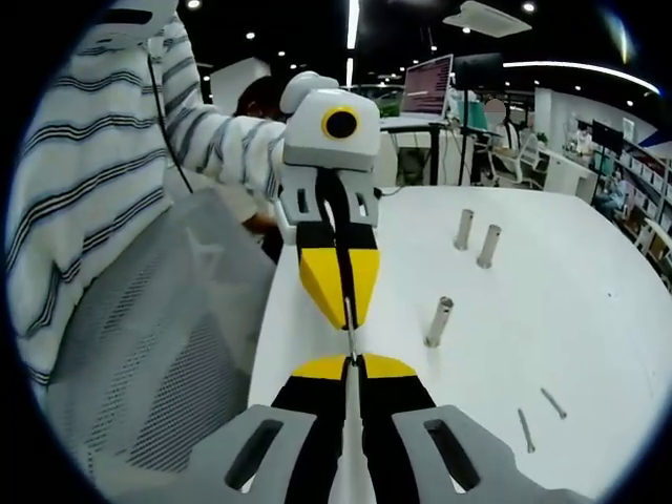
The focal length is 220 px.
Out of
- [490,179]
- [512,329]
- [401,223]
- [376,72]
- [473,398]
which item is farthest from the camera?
[376,72]

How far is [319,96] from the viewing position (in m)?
0.126

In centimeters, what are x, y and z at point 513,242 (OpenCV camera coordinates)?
(31.5, -2.7, 33.3)

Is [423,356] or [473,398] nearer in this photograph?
[473,398]

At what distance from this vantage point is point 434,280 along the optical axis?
0.279 m

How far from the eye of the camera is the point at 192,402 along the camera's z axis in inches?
5.55

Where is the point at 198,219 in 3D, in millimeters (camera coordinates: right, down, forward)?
(-186, -46, 233)

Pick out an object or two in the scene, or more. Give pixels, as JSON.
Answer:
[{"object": "cotter pin", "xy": [351, 336]}]

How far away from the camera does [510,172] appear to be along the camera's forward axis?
168.0cm

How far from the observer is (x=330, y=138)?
14.6 cm

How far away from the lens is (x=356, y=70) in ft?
12.552

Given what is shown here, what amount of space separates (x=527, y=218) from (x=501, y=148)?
182.4 cm

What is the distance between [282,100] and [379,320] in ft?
0.780

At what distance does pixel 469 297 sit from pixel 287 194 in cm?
24.1

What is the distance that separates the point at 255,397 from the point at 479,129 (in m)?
2.046

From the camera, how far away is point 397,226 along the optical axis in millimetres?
398

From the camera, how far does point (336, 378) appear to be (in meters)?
0.083

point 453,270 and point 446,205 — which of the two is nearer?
point 453,270
